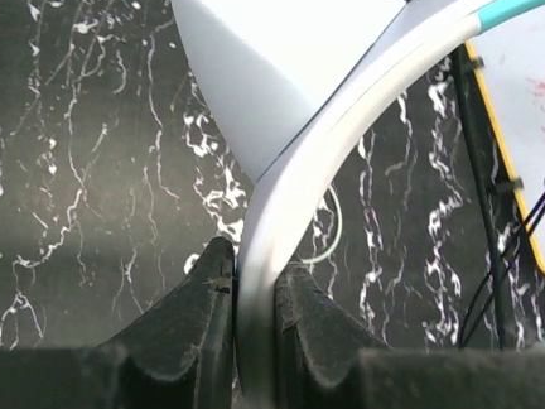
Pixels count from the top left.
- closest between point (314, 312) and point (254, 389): Point (314, 312).
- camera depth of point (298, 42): 10.8 centimeters.
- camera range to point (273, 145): 11.3 centimeters.
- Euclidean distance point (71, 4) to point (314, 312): 47.0 centimeters.
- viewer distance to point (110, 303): 46.9 centimeters.
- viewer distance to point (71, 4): 48.0 centimeters.
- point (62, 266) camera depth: 45.6 centimeters.
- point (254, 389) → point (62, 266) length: 38.1 centimeters.
